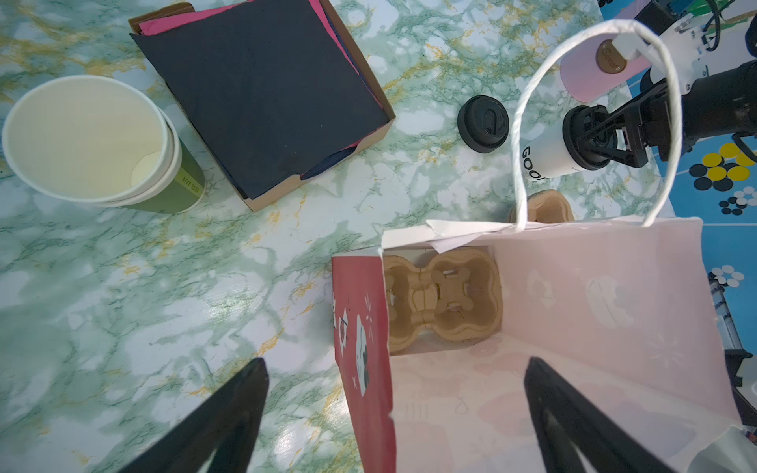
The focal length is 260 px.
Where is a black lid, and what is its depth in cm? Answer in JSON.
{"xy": [482, 117], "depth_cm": 43.2}
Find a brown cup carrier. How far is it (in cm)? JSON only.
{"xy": [445, 298], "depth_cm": 37.5}
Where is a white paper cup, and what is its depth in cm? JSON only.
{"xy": [88, 140], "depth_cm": 20.6}
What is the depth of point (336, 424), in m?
0.326
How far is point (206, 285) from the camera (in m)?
0.304
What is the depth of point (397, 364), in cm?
30.3
